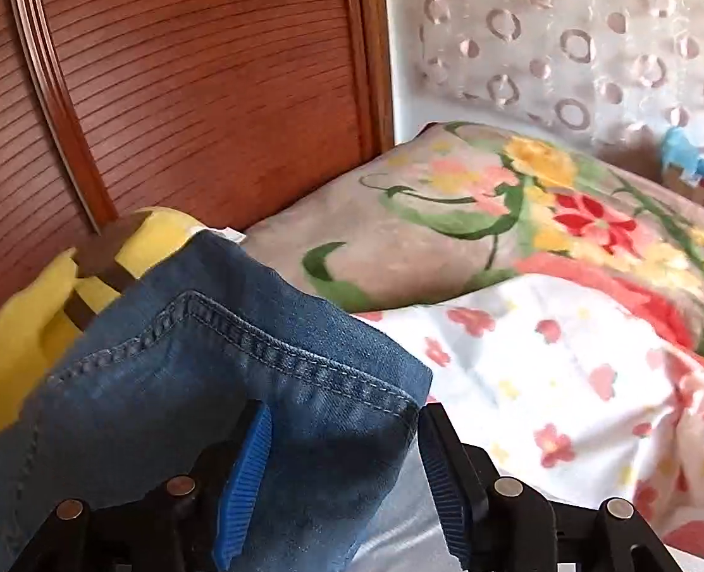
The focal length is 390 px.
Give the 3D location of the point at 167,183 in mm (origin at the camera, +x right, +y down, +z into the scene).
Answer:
(-258, -150, 504)

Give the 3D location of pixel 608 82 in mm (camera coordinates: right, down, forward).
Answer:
(942, -772, 1090)

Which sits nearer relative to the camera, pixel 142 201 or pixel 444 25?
pixel 142 201

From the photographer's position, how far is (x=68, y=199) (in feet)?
1.281

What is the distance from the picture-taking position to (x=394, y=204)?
0.670 m

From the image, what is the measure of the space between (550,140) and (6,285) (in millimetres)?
1720

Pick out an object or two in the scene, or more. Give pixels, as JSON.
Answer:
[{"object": "flowered bed", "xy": [568, 388]}]

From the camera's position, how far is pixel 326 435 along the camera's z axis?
0.115m

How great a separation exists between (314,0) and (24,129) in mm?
512

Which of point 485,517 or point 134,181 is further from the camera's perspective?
point 134,181

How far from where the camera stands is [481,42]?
130.9 centimetres

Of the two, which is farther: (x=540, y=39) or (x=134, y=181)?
(x=540, y=39)

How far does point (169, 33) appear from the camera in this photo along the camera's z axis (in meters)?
0.406

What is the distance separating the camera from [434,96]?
1599mm

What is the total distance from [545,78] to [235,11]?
126.9 centimetres

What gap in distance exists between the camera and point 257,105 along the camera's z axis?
579 millimetres

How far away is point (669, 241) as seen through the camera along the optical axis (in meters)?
0.621

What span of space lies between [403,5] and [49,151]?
1577mm
